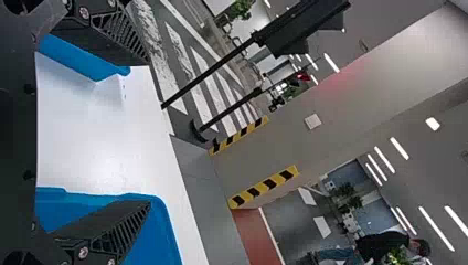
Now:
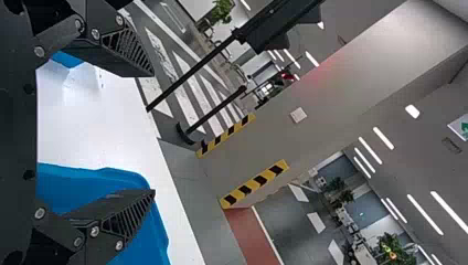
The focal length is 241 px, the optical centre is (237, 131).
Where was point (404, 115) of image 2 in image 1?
[423, 127]
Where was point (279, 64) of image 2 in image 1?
[296, 64]
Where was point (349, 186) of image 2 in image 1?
[358, 192]
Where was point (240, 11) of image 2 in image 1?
[259, 8]
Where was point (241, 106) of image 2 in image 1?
[254, 104]
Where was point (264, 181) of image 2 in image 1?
[273, 185]
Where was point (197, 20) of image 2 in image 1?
[216, 15]
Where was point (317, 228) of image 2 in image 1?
[322, 232]
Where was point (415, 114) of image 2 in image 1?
[435, 126]
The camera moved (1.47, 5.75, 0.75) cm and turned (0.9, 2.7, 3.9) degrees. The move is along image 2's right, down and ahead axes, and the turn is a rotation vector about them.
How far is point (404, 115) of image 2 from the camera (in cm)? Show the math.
In image 1: (423, 127)
Lens distortion: small
Without the rotation = (423, 127) rotated by (-0.9, -2.7, -3.9) degrees = (405, 119)
Parallax in y = 119 − 115 = 4 px, too small to triangulate
Depth by eye ≈ 412.0 cm
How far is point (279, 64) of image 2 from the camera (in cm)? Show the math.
In image 1: (296, 64)
Lens distortion: small
Without the rotation = (296, 64) rotated by (-0.9, -2.7, -3.9) degrees = (279, 65)
Parallax in y = 65 − 64 = 1 px, too small to triangulate
Depth by eye ≈ 979.2 cm
